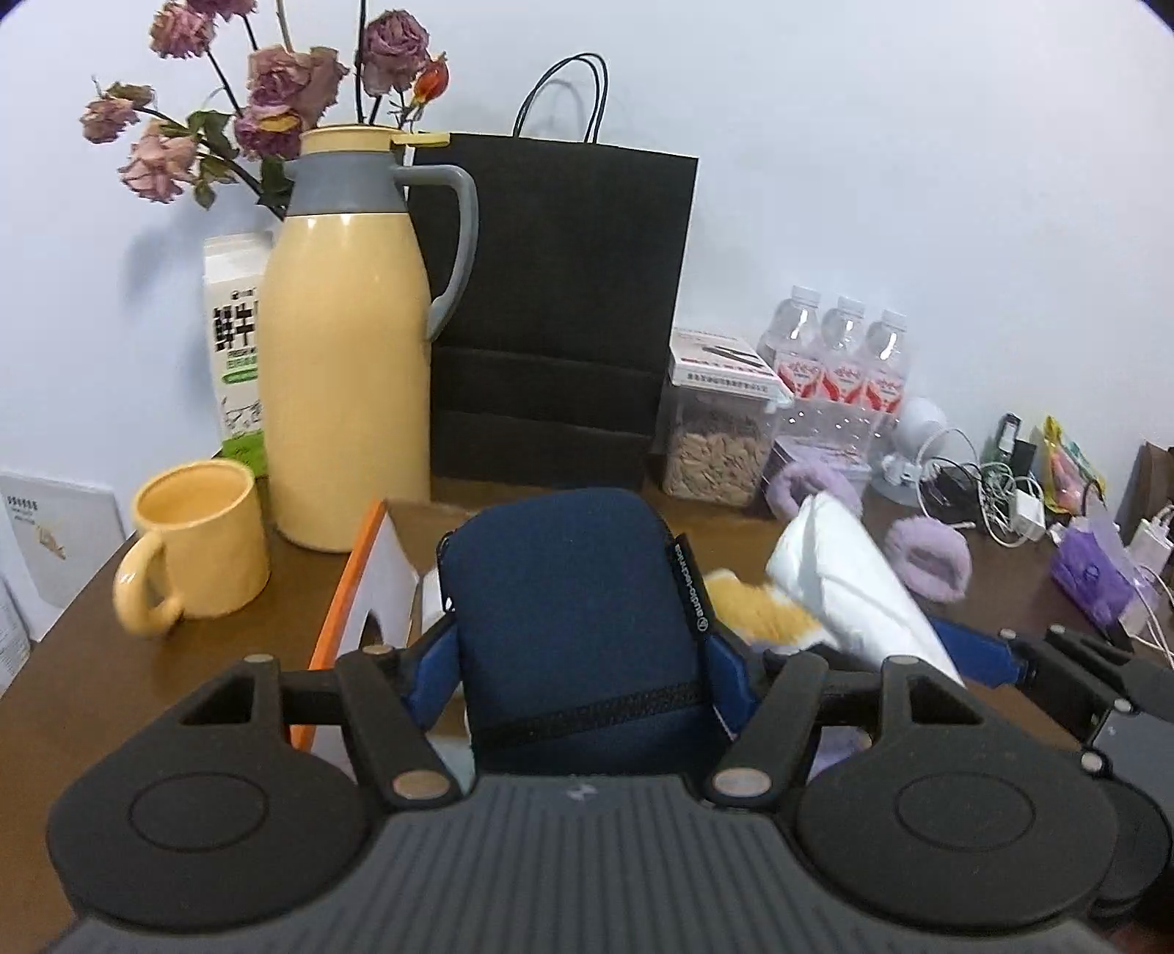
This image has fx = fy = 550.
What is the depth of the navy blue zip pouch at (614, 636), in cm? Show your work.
Real size ≈ 6.1 cm
Endpoints: (459, 660), (704, 623)
Size in the image = √((704 − 459)² + (660 − 623)²) = 248 px
Depth = focal length × real size ÷ size in the image = 550 × 6.1 ÷ 248 = 13.5 cm
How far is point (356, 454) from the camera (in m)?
0.37
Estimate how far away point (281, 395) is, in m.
0.34
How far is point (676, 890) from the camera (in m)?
0.04
